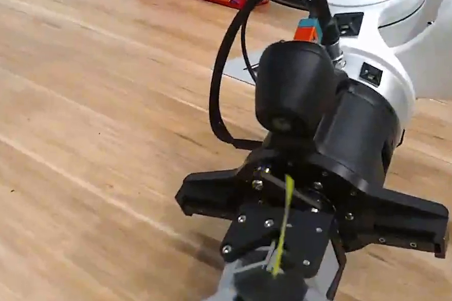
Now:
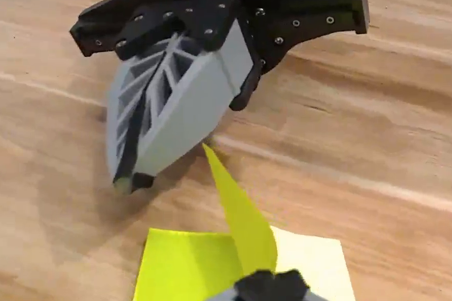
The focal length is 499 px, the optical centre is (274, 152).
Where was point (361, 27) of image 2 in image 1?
[437, 248]
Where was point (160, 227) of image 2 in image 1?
out of view
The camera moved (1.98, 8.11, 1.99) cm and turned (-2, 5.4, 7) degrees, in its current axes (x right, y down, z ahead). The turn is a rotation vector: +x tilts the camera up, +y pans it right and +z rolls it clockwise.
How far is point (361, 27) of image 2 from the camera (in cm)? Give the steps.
Same point in image 1: (437, 248)
Lens distortion: small
With the camera's turn undone = (437, 248) rotated by (2, -5.4, -7) degrees = (395, 211)
Parallax in y = 211 - 27 = 184 px
Pixels from centre = 211 - 152 = 59 px
Depth = (focal length × move down - pixels from centre × move ahead) / parallax = (499 × 8.11 - 59 × 1.99) / 184 = (4046.89 - 117.41) / 184 = 3929.48 / 184 = 21.4 cm
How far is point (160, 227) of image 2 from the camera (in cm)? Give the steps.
Same point in image 1: out of view, so can't triangulate
Depth ≈ 20.5 cm
